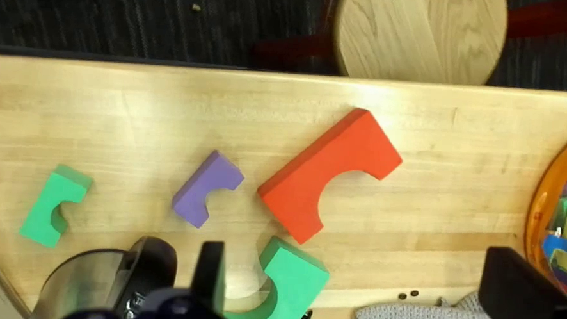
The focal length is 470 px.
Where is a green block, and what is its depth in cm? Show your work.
Pixel: (66, 186)
Opposite edges: (36, 241), (75, 170)
Size in pixels = √((75 − 36)² + (241 − 170)²) = 81 px
True size ≈ 8.2 cm
Distance = focal length × true size ÷ size in pixels = 470 × 8.2 ÷ 81 = 47.6 cm
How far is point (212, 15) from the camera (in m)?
1.408
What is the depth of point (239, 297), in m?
0.589
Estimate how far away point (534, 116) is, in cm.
59.2
